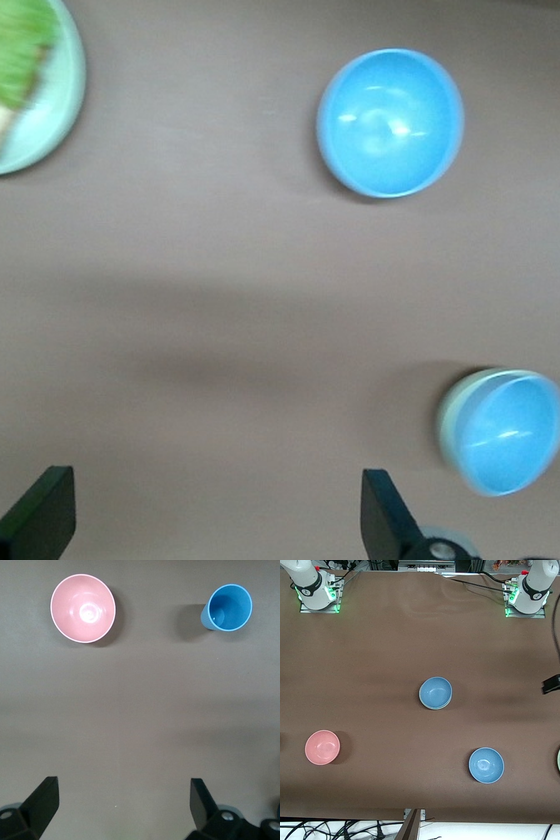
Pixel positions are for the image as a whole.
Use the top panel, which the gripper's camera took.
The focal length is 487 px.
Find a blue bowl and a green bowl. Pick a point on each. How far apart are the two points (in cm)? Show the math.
Blue bowl: pixel (509, 431), depth ≈ 56.7 cm
Green bowl: pixel (448, 422), depth ≈ 53.0 cm
Gap across the image ≈ 9.1 cm
Depth gap = 56.7 - 53.0 = 3.7 cm
Straight-line distance = √(gap across the image² + depth gap²) = √(9.1² + 3.7²) = 9.8 cm
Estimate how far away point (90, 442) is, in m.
0.536
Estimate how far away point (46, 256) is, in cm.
49.5
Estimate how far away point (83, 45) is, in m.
0.467
